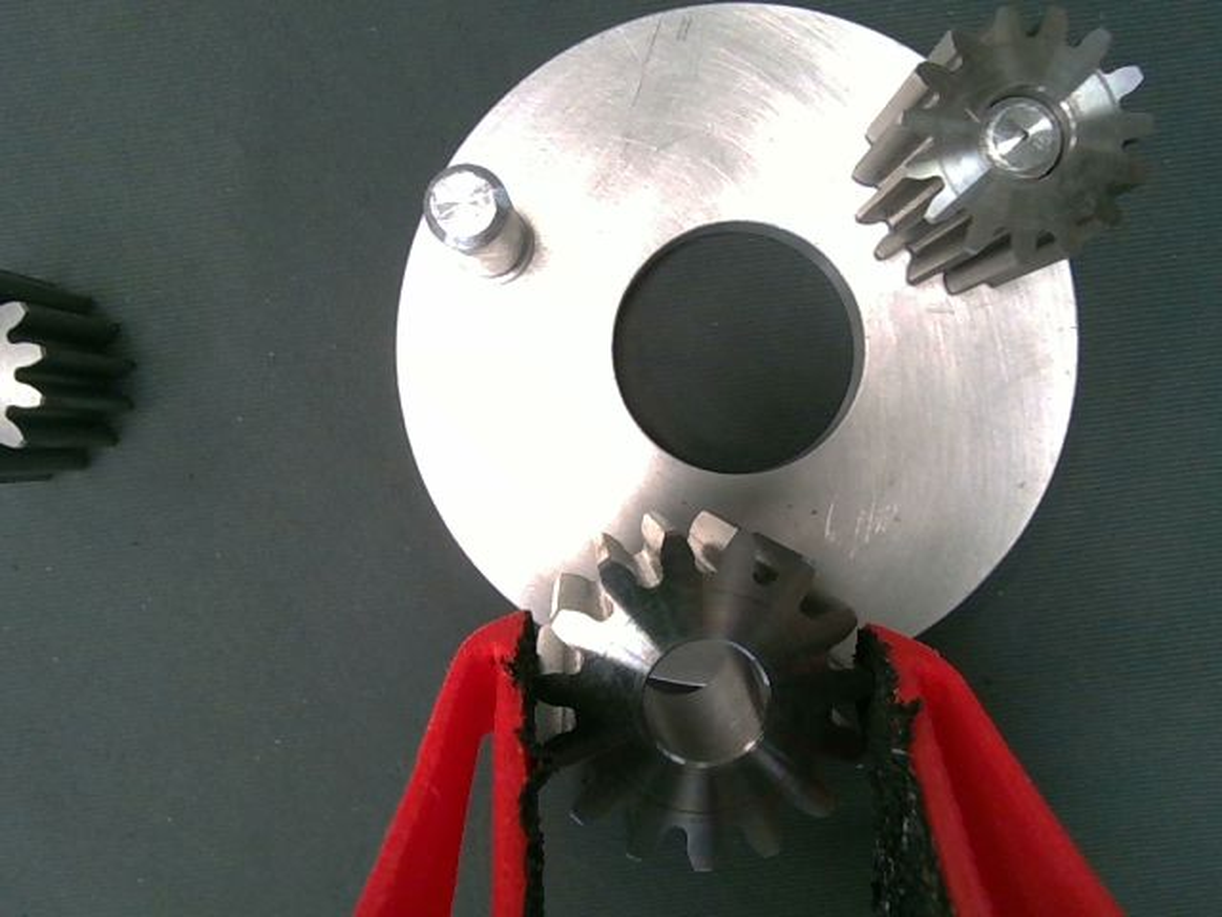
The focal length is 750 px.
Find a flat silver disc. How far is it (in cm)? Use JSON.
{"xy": [953, 461], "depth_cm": 14.7}
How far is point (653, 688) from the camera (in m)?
0.09
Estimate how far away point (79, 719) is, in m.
0.15
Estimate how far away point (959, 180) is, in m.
0.12
